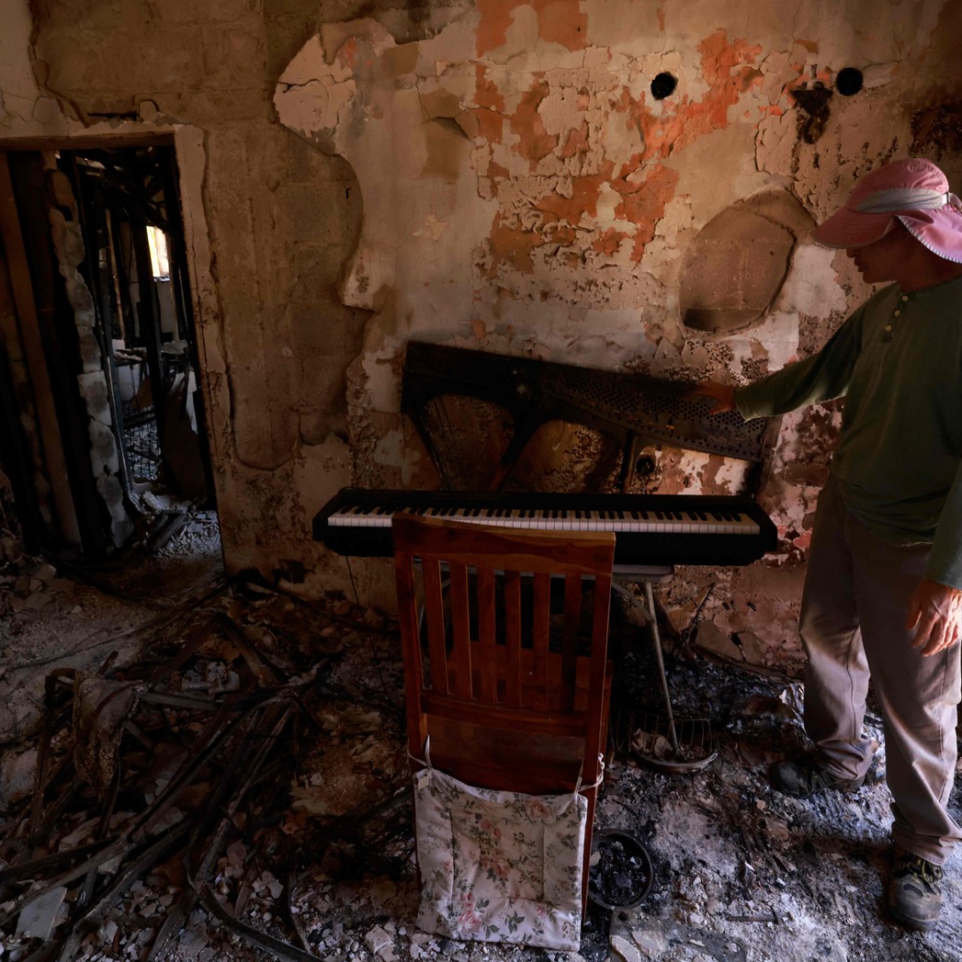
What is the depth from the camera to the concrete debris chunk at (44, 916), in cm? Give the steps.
Edge pixels: (46, 892), (46, 939)
Physical size across the view ≈ 13.7 cm
Size in the image = 939 - 892 = 47 px
Focal length ≈ 640 px
Distance from the camera = focal length · physical size / size in the image = 640 · 13.7 / 47 = 186.6 cm
